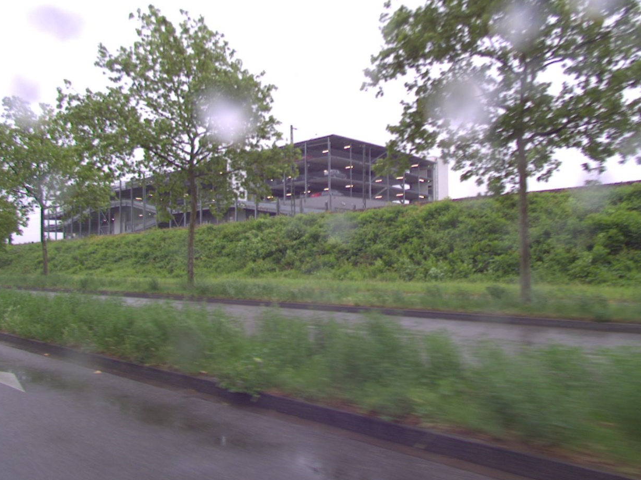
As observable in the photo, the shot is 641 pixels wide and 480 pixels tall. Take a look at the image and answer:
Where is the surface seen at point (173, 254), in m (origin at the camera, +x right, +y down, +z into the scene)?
(-14.64, 1.42, 52.14)

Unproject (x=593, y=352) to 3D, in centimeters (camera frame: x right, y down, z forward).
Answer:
(573, 231, 1089)

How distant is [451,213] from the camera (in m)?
32.9

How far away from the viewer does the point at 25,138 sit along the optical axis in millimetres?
33877

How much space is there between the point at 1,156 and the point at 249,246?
19.6 m

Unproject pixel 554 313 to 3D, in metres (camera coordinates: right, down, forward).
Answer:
(5.15, 1.59, 11.43)

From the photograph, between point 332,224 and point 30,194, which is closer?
point 30,194

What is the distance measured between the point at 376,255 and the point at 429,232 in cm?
371

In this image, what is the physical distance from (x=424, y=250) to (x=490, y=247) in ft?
13.8

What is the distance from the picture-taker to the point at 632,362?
34.6ft

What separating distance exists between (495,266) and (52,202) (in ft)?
88.6

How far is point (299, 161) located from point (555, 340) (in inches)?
555

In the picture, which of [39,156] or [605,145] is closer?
[605,145]

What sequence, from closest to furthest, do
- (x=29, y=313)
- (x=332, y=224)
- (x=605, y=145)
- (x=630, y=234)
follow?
1. (x=29, y=313)
2. (x=605, y=145)
3. (x=630, y=234)
4. (x=332, y=224)

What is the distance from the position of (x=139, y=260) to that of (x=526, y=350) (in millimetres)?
48918

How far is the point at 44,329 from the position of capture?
980 cm

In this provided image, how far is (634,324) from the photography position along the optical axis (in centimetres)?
1019

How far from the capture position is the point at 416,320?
13.1 meters

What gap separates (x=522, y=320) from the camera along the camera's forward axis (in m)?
11.4

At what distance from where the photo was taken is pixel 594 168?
45.0ft

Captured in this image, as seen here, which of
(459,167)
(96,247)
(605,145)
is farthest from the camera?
(96,247)

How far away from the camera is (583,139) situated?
15055 mm
